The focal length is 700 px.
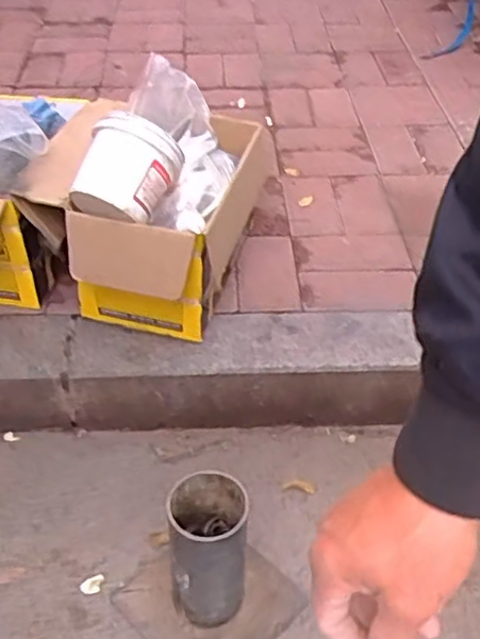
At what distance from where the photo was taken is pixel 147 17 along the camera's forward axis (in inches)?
71.30

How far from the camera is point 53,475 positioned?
3.266 feet

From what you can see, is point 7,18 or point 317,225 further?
point 7,18

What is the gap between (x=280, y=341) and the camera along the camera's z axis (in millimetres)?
1029

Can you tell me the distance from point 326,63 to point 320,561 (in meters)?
1.577

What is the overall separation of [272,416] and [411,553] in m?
0.706

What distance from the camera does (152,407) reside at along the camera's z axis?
103.2cm

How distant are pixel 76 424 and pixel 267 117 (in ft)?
2.700

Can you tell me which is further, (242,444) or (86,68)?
(86,68)

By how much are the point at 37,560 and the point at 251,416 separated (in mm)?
359

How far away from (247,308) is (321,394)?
0.578 feet

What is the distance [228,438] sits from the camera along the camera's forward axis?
1.065 m

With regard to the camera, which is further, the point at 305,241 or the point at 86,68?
the point at 86,68

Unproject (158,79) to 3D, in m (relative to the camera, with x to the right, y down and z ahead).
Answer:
(-0.124, -0.365, 1.051)

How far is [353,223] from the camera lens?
124.7 cm

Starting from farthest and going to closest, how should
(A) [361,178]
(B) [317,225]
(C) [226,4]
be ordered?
(C) [226,4]
(A) [361,178]
(B) [317,225]

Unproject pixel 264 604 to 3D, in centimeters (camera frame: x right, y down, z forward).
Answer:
(3.1, 35.3, 86.9)

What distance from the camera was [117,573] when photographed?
35.09 inches

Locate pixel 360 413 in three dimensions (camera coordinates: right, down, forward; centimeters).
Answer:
(18.4, 14.3, 106.1)

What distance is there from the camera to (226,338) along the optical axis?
1025 millimetres

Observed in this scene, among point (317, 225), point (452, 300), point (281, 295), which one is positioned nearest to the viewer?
point (452, 300)

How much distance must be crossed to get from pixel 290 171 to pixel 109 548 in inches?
30.97

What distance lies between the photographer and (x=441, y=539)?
1.184ft
